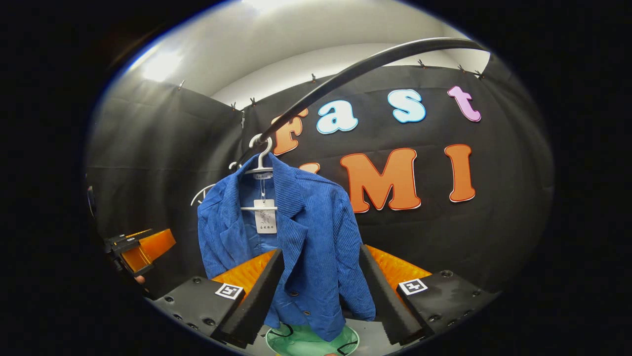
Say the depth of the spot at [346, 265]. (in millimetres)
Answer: 298 millimetres.
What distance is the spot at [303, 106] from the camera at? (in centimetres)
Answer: 23.1 centimetres.
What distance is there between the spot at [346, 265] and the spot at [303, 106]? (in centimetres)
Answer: 36.3 centimetres.
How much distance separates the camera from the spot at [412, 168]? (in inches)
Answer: 26.4 inches.
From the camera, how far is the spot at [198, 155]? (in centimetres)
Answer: 83.3 centimetres.
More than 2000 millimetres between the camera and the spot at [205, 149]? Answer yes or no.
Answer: No.
